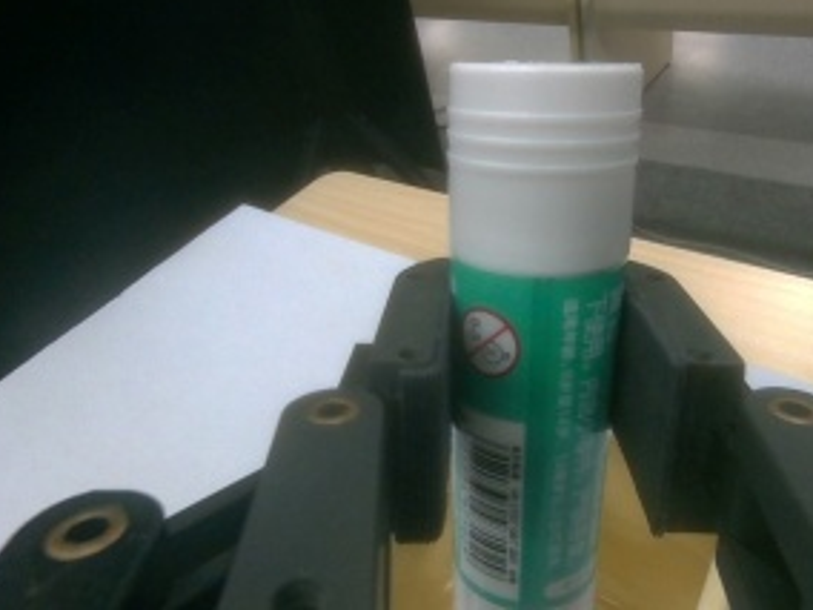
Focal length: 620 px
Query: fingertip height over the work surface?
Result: 20.3 centimetres
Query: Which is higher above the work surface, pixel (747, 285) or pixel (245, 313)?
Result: Pixel (245, 313)
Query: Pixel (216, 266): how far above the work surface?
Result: 2.4 centimetres
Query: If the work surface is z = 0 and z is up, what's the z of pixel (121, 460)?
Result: 2.2 centimetres
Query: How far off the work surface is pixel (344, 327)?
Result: 2.2 centimetres
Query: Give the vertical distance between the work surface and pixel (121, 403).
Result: 2.2 centimetres
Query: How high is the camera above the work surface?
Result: 28.0 centimetres
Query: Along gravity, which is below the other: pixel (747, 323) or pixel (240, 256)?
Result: Pixel (747, 323)
